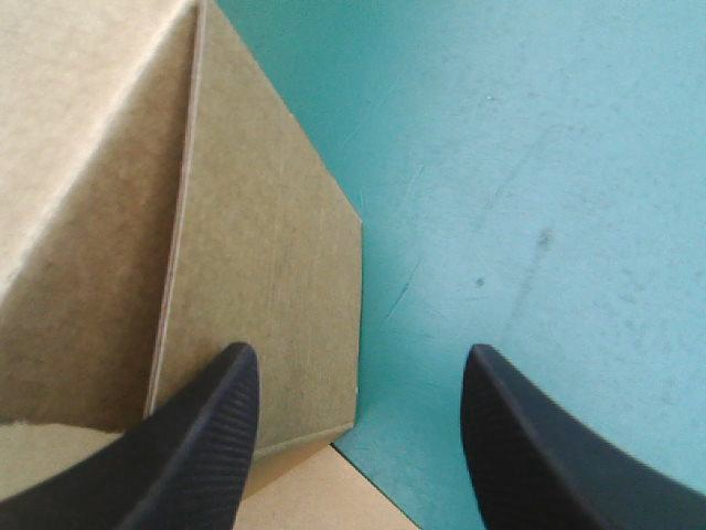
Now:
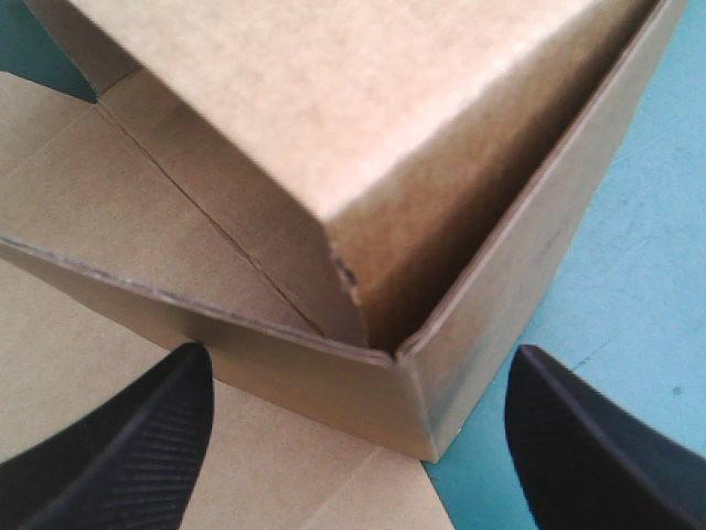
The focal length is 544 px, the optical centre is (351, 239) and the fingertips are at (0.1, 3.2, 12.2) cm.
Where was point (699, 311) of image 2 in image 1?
[479, 210]
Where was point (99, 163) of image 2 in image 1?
out of view
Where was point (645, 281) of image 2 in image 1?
[431, 201]
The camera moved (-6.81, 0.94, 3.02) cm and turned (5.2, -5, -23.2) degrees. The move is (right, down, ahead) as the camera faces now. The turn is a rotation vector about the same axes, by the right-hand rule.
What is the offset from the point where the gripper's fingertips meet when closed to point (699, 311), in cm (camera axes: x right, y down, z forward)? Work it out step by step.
Match in image 1: (479, 210)
Lens distortion: small
With the camera's turn undone = (479, 210) rotated by (-5.2, 5, 23.2) degrees = (521, 322)
Parallax in x = 521 - 699 = -178 px
Pixels from centre = 521 - 351 = 170 px
Depth = (focal length × move right - pixels from centre × move ahead) / parallax = (544 × (-6.81) - 170 × 3.02) / (-178) = (-3704.64 - 513.4) / (-178) = -4218.04 / (-178) = 23.7 cm
Right of the camera ≈ 15.0 cm
Down from the camera ≈ 3.1 cm
Offset = (right, down, depth) - fingertips = (15.0, 3.1, 23.7) - (0.1, 3.2, 12.2) = (14.9, -0.1, 11.5) cm
Between the fingers? no
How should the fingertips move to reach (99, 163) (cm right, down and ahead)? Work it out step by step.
Match in image 1: out of view, so can't triangulate
Estimated depth ≈ 31.6 cm
Right of the camera ≈ -14.5 cm
Down from the camera ≈ -4.3 cm
Offset = (right, down, depth) - fingertips = (-14.5, -4.3, 31.6) - (0.1, 3.2, 12.2) = (-14.6, -7.5, 19.4) cm
Between the fingers? no
